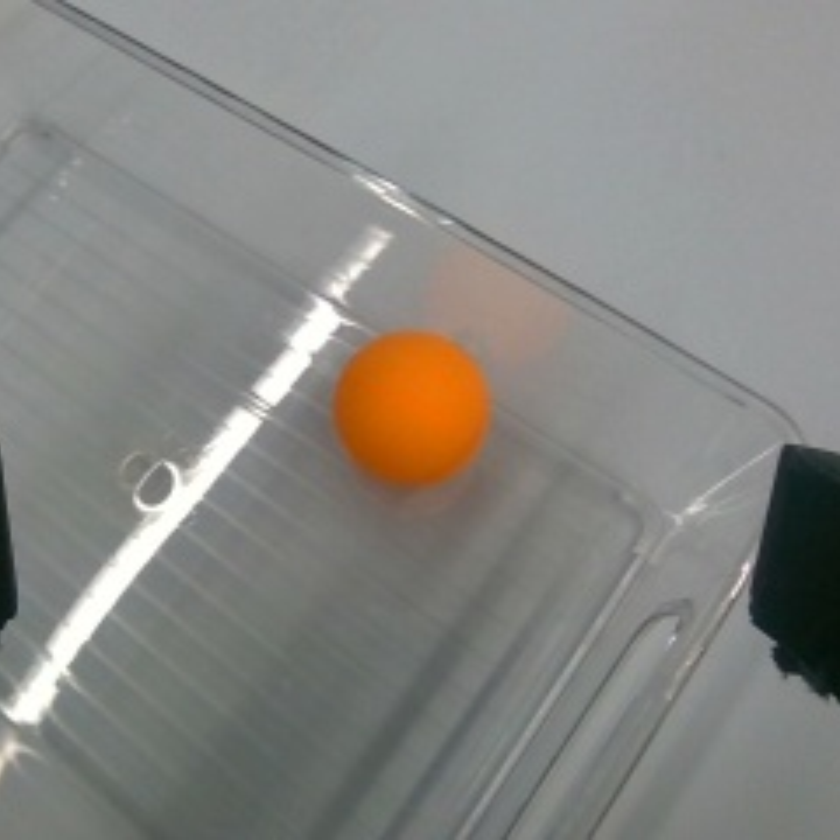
Query: Can I get the width of the orange ball?
Result: 3.9 centimetres.
Query: What's the camera depth reading for the orange ball?
Result: 18.7 centimetres.
